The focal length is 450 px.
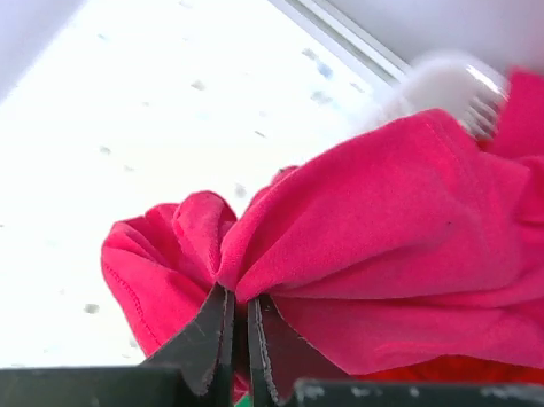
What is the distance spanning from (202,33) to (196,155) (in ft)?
0.486

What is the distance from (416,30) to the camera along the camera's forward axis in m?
0.431

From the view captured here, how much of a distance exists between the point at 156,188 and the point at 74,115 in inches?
6.24

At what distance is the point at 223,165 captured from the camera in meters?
0.506

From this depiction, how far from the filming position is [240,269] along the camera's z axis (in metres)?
0.128

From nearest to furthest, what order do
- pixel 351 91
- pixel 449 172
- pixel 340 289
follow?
pixel 340 289
pixel 449 172
pixel 351 91

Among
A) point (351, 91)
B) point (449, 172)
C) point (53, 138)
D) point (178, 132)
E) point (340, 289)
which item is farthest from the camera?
point (53, 138)

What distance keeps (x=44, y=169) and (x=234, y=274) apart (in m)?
0.525

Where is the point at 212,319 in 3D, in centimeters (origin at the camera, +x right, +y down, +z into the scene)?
(-1.4, 2.8, 10.6)

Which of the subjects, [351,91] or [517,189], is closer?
[517,189]

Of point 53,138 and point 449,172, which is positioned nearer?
point 449,172

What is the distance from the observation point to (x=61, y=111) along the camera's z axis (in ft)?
1.886

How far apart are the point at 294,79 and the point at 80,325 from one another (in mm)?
375

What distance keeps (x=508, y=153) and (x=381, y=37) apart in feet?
0.701

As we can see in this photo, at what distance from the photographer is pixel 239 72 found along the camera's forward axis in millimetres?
522

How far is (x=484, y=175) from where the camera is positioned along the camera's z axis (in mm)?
187

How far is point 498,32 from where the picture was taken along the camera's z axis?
0.348 meters

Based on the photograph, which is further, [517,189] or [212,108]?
[212,108]

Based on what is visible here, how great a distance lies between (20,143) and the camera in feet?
1.909

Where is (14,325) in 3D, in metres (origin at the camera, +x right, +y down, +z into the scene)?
(-0.324, 0.152, 0.536)

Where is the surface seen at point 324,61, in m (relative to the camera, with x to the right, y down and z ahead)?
(0.055, -0.152, 0.501)

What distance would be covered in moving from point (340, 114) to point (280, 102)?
6.7cm

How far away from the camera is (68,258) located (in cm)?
53.4
